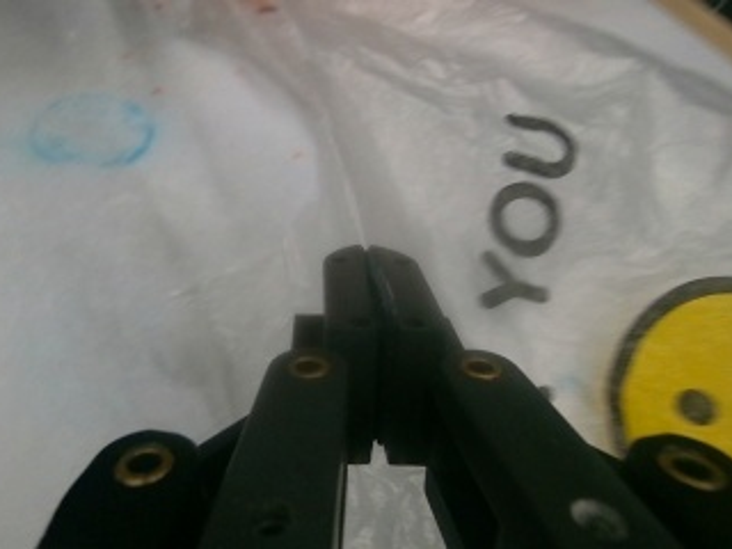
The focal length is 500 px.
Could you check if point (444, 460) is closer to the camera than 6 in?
yep
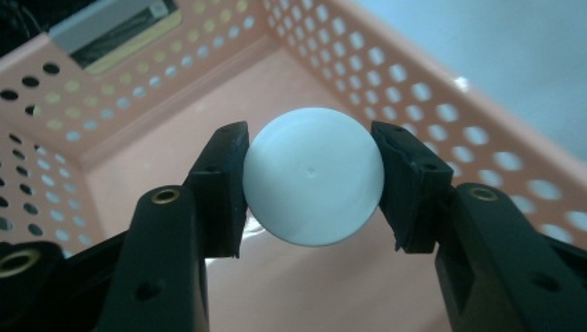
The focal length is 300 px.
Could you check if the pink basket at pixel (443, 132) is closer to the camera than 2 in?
nope
